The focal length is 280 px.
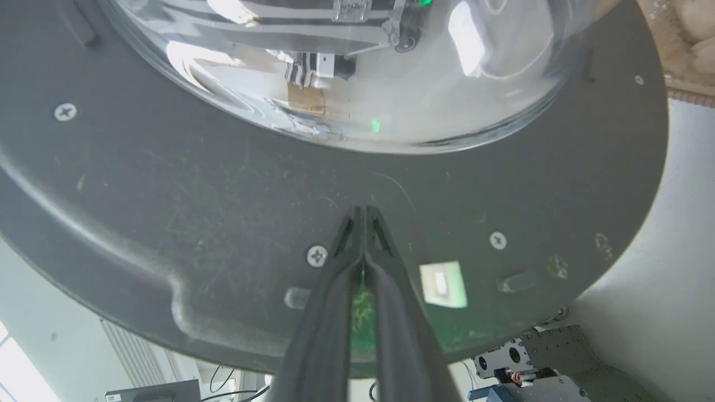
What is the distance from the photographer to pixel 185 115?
12.9cm
